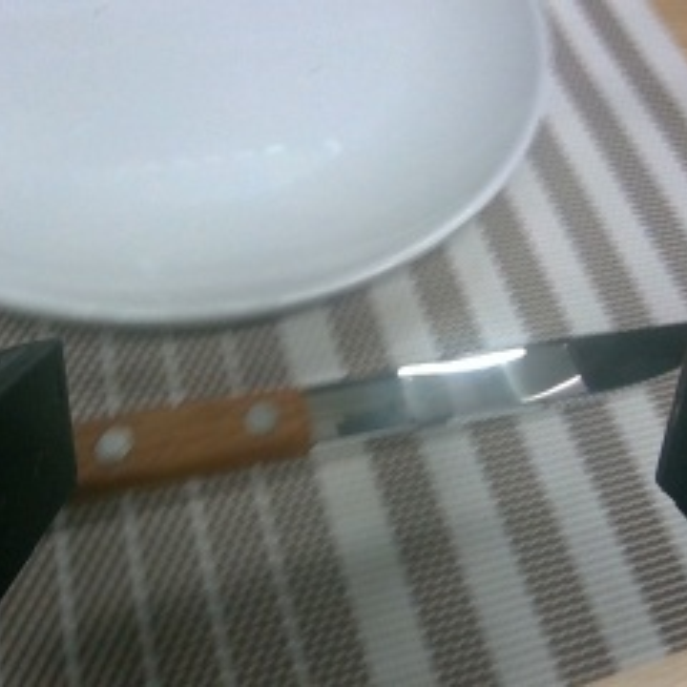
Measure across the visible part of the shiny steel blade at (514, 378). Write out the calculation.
Physical size ≈ 1.3 cm
Opposite edges: (510, 350), (519, 403)
Size in the image = √((519 − 510)² + (403 − 350)²) = 54 px
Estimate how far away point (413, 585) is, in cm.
11.9
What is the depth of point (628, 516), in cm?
12.9
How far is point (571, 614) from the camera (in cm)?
11.9
